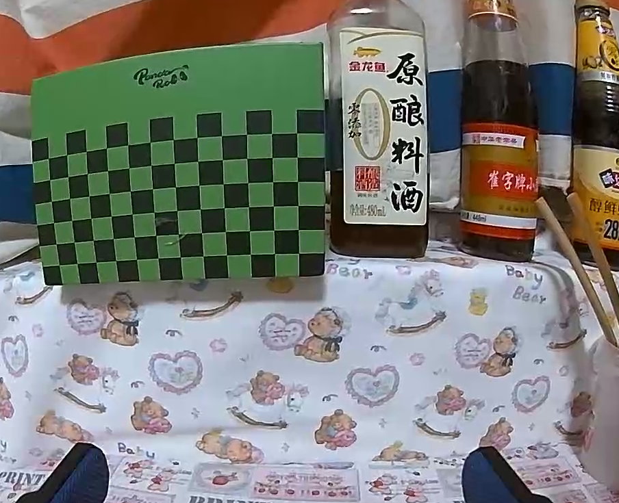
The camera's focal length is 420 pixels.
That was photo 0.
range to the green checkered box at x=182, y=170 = 8.6 inches
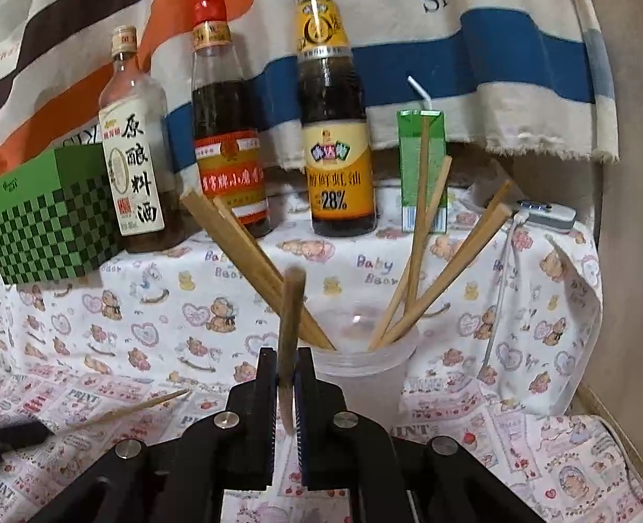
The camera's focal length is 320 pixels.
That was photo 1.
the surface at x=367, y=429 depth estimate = 2.9 inches
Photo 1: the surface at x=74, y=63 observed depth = 9.9 inches
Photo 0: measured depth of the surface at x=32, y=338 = 9.7 inches
